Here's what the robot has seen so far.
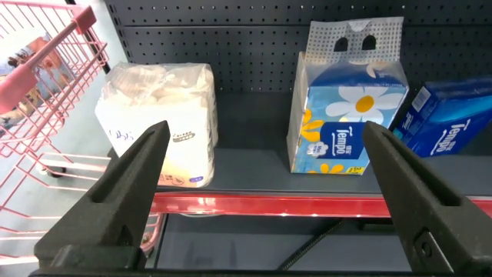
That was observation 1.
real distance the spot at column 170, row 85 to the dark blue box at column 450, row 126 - 18.9 inches
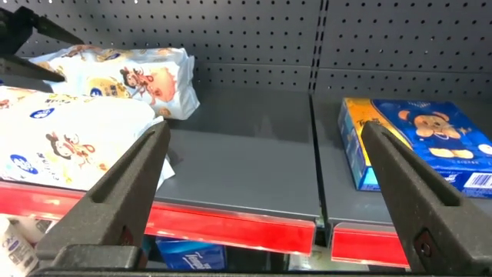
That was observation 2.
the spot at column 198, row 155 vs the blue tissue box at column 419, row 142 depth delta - 2.4 inches
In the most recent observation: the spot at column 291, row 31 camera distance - 17.8 inches
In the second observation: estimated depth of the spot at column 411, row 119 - 13.7 inches
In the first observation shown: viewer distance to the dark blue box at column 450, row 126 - 17.2 inches
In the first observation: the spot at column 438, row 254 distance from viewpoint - 2.9 inches
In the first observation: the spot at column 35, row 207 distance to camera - 38.6 inches
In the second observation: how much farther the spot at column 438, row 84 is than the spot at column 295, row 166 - 4.9 inches
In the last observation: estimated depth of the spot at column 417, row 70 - 18.3 inches
